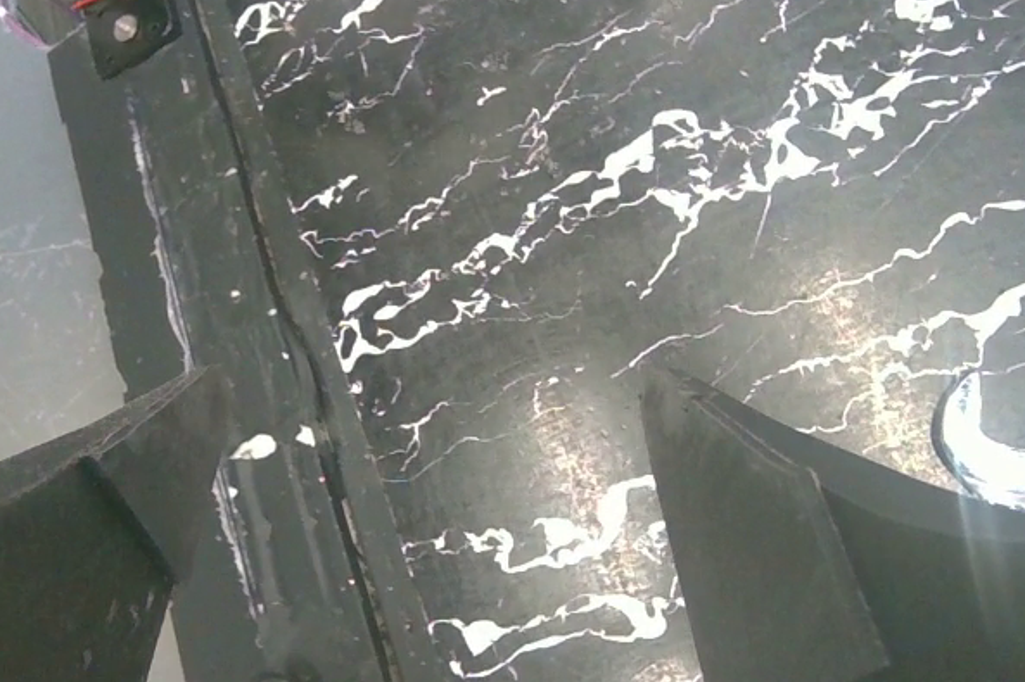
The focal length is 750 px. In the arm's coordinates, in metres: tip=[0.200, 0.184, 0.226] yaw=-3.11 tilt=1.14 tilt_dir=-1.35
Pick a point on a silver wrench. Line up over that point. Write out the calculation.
Silver wrench: pixel (1020, 477)
Going straight down, the gripper lands at: (615, 422)
Gap right in the picture ≈ 0.148 m
Gap up in the picture ≈ -0.026 m
Picture right, in the arm's axes = (cos(yaw), sin(yaw)) = (cos(-3.11), sin(-3.11)) = (-1.000, -0.032)
Picture up, in the arm's axes = (-sin(yaw), cos(yaw)) = (0.032, -1.000)
Move = gap right × picture right + gap up × picture up = 0.148 × (-1.000, -0.032) + (-0.026) × (0.032, -1.000) = (-0.149, 0.021) m
Goal = tip + move = (0.200, 0.184) + (-0.149, 0.021) = (0.051, 0.205) m
Distance to move = √((-0.149)² + 0.021²) = 0.150 m
Already lined up (within 0.02 m)? 0.150 ≥ 0.02, so no
